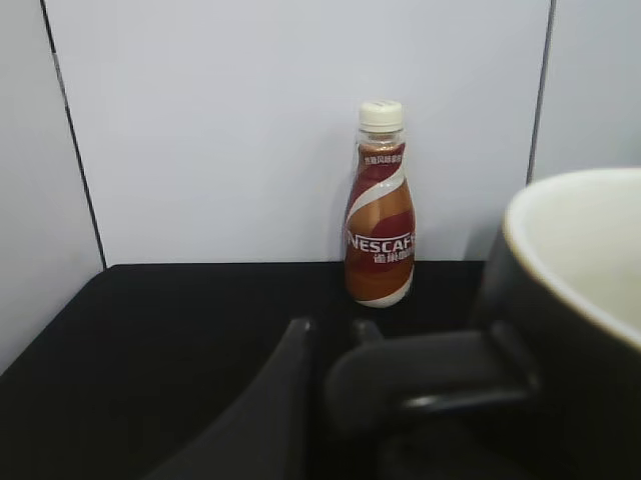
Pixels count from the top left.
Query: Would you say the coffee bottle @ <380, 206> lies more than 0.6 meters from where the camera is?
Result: No.
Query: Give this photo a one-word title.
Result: Nescafe
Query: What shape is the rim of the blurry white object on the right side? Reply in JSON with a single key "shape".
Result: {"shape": "curved"}
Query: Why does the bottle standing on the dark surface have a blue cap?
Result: The bottle's cap is actually white, not blue.
